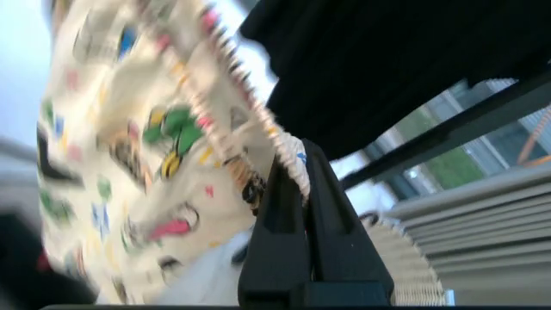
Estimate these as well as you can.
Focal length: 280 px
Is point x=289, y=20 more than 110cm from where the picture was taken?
No
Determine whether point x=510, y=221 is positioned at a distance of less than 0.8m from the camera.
No
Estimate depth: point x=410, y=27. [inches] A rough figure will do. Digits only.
22
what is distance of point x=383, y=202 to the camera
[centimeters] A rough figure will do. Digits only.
150
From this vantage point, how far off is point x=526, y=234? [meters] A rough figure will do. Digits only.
1.04
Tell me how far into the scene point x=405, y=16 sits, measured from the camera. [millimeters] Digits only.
537
